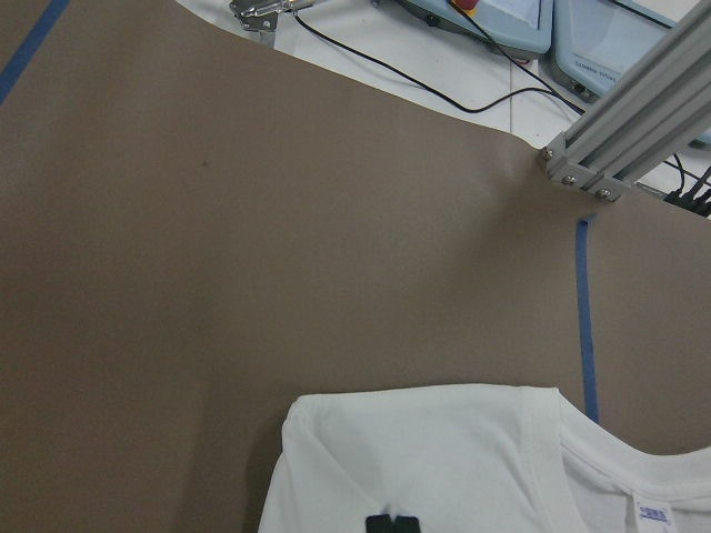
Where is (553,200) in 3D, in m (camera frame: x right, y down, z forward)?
(0.154, -0.054, 0.404)

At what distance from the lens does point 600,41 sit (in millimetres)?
675

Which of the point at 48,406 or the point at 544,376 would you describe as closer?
the point at 48,406

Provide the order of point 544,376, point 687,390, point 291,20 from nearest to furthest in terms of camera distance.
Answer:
point 544,376 → point 687,390 → point 291,20

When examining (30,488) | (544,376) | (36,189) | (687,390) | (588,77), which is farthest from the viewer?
(588,77)

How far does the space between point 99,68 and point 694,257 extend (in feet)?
1.549

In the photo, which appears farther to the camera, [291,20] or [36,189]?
[291,20]

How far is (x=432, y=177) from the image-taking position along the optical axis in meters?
0.374

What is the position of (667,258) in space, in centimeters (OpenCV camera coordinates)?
(25.4, -0.9, 42.1)

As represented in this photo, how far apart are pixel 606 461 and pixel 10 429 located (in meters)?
0.324

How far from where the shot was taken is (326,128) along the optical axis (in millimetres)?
360

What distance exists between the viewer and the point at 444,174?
1.242ft

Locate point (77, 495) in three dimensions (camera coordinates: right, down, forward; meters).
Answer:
(-0.121, 0.098, 0.224)

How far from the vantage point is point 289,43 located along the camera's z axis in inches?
20.78

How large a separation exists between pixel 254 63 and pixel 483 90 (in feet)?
1.082

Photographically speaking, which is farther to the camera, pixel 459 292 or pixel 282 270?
pixel 459 292

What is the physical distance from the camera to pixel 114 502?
227 millimetres

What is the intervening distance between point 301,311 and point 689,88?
0.275 meters

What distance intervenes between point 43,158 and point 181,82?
9.9 cm

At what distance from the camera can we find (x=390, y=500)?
0.840 feet

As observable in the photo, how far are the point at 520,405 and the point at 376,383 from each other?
0.287 ft

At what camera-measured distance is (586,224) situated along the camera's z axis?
40.5 centimetres

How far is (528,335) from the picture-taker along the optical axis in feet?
1.118
